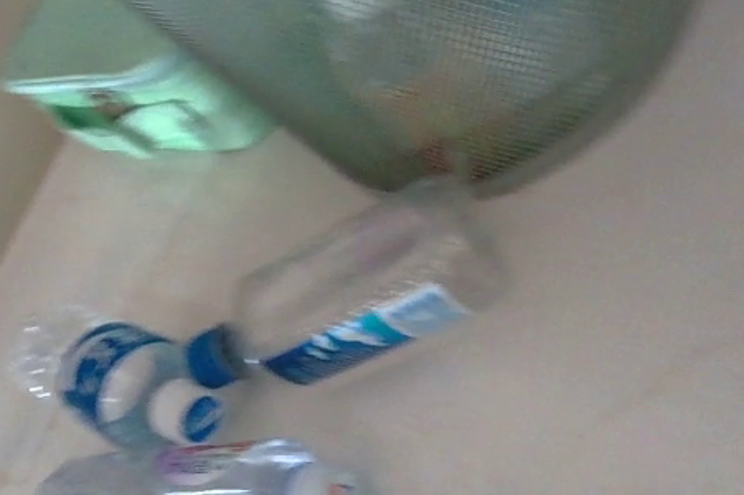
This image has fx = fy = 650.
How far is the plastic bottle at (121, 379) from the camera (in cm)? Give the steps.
Actual span ≈ 5.9 cm
Endpoints: (96, 430), (146, 330)
Apparent span = √((146 - 96)² + (430 - 330)²) = 112 px
Distance = focal length · actual span / apparent span = 650 · 5.9 / 112 = 34.2 cm
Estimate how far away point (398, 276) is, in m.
0.264
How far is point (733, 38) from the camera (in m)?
0.270
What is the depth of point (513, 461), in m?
0.259
